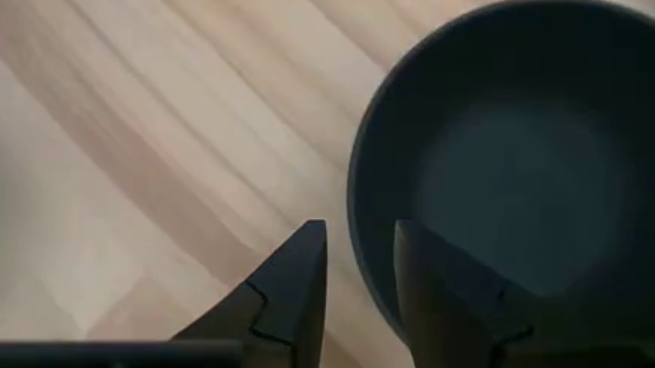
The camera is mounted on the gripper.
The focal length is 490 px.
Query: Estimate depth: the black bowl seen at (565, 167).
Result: About 0.238 meters
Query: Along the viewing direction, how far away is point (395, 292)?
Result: About 0.192 meters
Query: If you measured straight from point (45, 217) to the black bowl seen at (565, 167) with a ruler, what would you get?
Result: About 0.274 meters
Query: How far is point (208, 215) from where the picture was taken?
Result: About 0.263 meters
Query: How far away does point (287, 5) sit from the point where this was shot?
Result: About 0.266 meters
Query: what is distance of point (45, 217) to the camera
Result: About 0.267 meters
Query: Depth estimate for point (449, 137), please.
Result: About 0.238 meters
